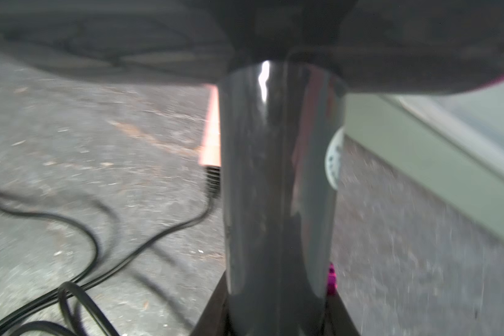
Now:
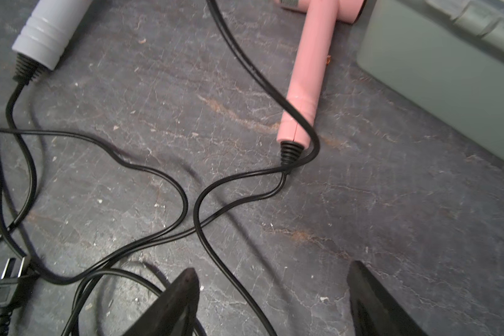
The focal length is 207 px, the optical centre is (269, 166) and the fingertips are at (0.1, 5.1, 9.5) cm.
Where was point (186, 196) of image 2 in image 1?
[98, 236]
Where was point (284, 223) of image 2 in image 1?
[215, 247]
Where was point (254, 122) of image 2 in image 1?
[177, 147]
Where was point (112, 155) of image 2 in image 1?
out of view
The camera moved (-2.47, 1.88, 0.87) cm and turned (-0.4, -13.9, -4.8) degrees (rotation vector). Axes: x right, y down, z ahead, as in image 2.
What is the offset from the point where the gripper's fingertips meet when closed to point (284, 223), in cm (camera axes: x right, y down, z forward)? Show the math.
In image 1: (215, 247)
Lens distortion: small
Without the rotation = (215, 247) rotated by (0.4, 13.9, 4.8) degrees = (260, 240)
Shift in x = 260 - 284 = -24 px
Pixels from centre = 260 - 269 = -9 px
Depth = (focal length × move right - pixels from centre × move ahead) / shift = (207 × (-2.47) - (-9) × 0.87) / (-24) = (-511.29 - (-7.83)) / (-24) = -503.46 / (-24) = 21.0 cm
Right of the camera ≈ 1.5 cm
Down from the camera ≈ 5.3 cm
From the fingertips = (right, down, depth) - fingertips = (1.5, 5.3, 21.0) - (0.1, 5.1, 9.5) = (1.4, 0.2, 11.5) cm
Between the fingers? no
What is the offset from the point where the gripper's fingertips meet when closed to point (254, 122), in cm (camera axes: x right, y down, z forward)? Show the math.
In image 1: (177, 147)
Lens distortion: small
Without the rotation = (177, 147) rotated by (0.4, 13.9, 4.8) degrees = (234, 142)
Shift in x = 234 - 254 = -20 px
Pixels from centre = 234 - 269 = -35 px
Depth = (focal length × move right - pixels from centre × move ahead) / shift = (207 × (-2.47) - (-35) × 0.87) / (-20) = (-511.29 - (-30.45)) / (-20) = -480.84 / (-20) = 24.0 cm
Right of the camera ≈ -1.8 cm
Down from the camera ≈ -4.8 cm
From the fingertips = (right, down, depth) - fingertips = (-1.8, -4.8, 24.0) - (0.1, 5.1, 9.5) = (-1.9, -9.9, 14.5) cm
Between the fingers? no
